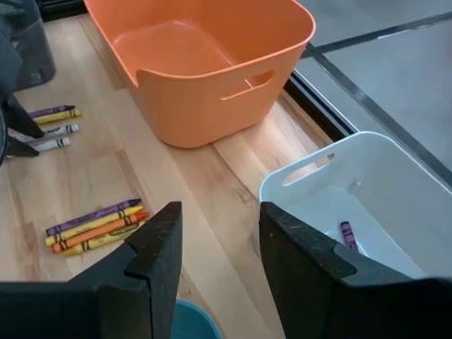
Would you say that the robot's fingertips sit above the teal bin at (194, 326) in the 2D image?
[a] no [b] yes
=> b
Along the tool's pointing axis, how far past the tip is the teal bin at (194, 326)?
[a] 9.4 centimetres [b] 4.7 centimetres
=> b
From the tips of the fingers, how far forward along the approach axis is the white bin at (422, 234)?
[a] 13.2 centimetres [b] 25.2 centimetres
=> a
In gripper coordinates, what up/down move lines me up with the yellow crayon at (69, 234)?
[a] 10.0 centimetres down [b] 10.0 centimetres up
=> a
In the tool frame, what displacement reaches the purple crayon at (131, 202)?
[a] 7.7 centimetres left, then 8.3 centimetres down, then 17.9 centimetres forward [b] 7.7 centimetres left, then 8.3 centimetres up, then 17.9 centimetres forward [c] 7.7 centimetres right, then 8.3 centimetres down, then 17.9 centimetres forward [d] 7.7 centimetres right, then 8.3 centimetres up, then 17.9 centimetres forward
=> a
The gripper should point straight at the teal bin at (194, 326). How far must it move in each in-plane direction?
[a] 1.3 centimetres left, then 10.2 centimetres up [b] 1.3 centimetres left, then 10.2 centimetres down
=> b
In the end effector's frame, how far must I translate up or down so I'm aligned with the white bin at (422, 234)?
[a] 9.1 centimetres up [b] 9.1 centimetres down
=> b
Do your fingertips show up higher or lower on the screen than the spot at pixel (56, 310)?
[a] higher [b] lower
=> a
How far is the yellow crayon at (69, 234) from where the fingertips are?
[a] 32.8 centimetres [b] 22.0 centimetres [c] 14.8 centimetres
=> b
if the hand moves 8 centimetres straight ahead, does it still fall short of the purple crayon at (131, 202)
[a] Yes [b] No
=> a
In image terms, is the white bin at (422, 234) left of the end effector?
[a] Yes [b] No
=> b
